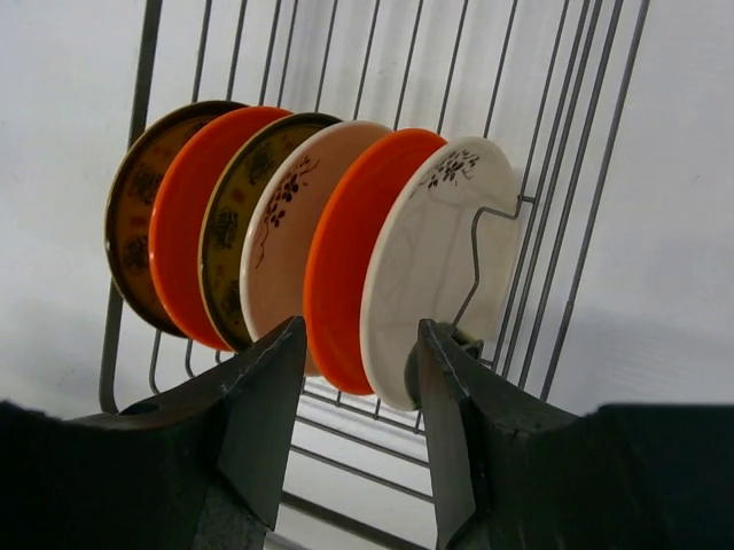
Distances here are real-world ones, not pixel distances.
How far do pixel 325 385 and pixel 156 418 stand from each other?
294mm

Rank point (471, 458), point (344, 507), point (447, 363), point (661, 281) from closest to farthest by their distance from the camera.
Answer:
point (471, 458) → point (447, 363) → point (661, 281) → point (344, 507)

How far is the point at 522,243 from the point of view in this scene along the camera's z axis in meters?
0.30

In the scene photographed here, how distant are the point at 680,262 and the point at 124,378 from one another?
0.46m

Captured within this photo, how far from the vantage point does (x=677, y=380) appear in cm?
28.0

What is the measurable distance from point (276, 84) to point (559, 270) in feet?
0.82

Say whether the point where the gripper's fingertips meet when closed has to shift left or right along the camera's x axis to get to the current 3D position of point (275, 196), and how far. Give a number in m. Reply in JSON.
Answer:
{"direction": "left", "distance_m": 0.042}

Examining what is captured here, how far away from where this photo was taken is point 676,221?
27.5 cm

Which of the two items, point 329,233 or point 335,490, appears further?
point 335,490

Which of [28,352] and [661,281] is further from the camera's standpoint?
[28,352]

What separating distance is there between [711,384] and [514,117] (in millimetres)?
208

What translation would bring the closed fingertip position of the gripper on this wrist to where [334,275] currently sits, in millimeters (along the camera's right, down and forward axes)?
(-13, -17, 52)

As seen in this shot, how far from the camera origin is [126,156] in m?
0.23

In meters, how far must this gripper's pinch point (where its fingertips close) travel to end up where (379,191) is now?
0.09

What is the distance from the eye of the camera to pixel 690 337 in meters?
0.28

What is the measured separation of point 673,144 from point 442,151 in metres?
0.17

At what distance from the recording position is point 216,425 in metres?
0.07

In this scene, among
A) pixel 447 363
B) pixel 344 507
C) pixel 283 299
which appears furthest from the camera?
pixel 344 507

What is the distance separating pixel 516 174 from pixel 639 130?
77 millimetres

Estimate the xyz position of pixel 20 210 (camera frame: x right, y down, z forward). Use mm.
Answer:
(-355, -61, 442)

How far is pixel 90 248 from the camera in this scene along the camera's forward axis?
418mm

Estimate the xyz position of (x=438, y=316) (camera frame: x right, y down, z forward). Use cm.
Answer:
(3.3, 2.4, 23.9)

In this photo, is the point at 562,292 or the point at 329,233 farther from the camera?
the point at 562,292

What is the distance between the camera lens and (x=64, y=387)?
439 millimetres

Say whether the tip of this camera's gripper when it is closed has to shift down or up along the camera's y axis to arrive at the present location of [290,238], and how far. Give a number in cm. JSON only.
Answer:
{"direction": "up", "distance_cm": 3.5}

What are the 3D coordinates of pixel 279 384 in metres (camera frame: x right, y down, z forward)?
(-0.024, 0.028, 0.111)

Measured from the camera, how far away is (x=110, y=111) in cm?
39.9
